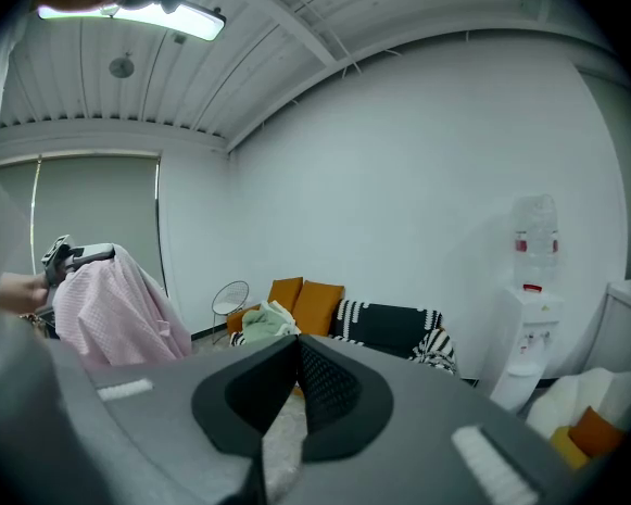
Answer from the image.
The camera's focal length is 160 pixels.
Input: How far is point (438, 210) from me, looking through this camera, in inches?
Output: That's 39.4 inches.
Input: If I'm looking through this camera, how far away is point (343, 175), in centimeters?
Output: Depth: 138.5 centimeters.
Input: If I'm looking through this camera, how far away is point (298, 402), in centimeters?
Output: 102.6 centimeters, roughly.
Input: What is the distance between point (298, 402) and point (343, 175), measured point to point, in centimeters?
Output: That's roughly 194.7 centimeters.
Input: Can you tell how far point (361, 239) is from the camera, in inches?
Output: Roughly 53.6 inches.
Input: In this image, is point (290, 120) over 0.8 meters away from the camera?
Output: yes
